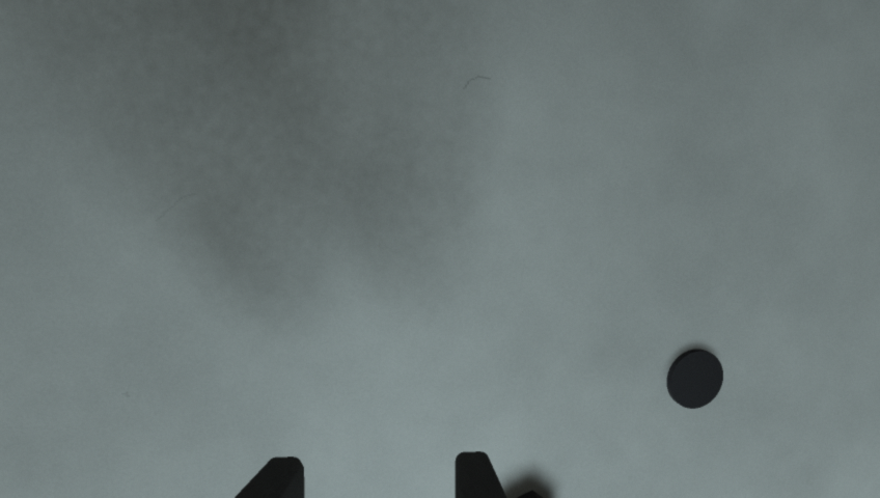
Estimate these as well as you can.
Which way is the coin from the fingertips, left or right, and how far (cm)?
10.3 to the right
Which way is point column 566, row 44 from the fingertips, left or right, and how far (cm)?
5.2 to the right
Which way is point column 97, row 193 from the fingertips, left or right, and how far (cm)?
7.8 to the left
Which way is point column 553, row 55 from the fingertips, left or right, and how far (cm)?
4.8 to the right
